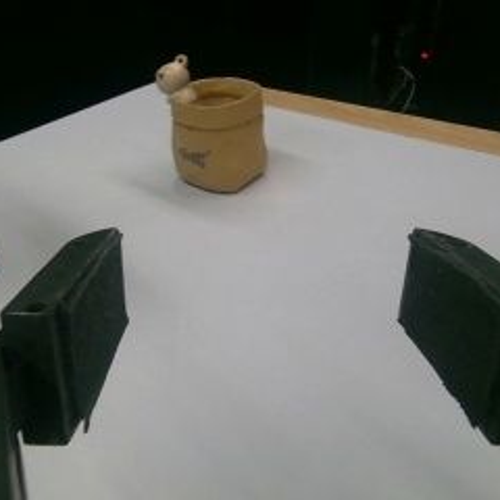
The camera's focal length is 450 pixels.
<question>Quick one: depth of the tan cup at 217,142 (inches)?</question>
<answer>About 14.1 inches</answer>
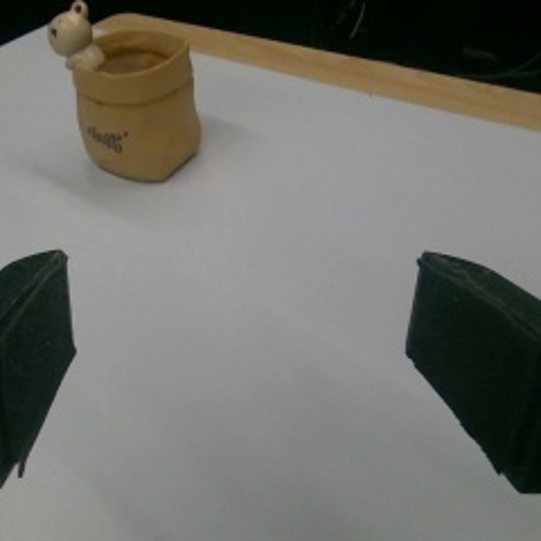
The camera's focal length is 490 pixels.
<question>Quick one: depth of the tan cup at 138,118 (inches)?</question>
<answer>About 11.7 inches</answer>
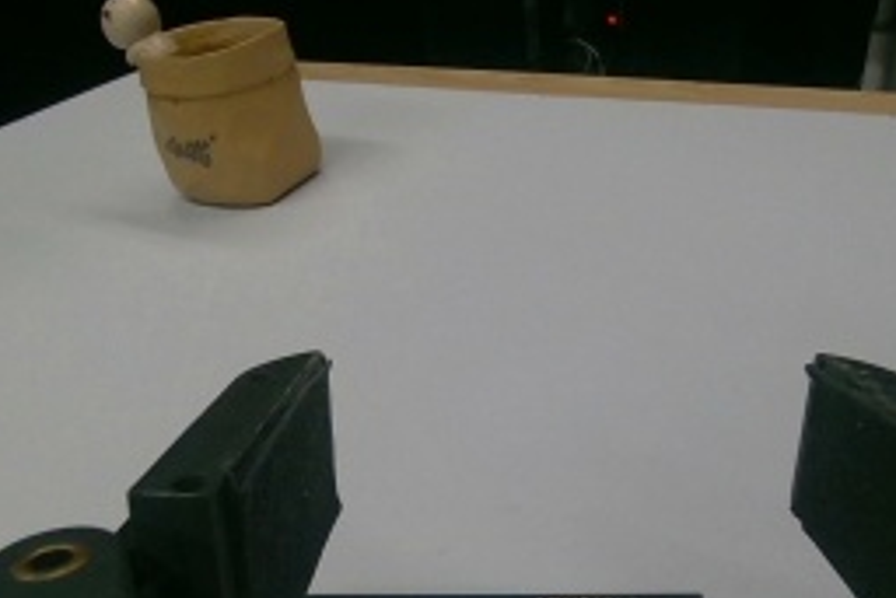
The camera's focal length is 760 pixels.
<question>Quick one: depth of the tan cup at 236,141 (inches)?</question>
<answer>About 14.5 inches</answer>
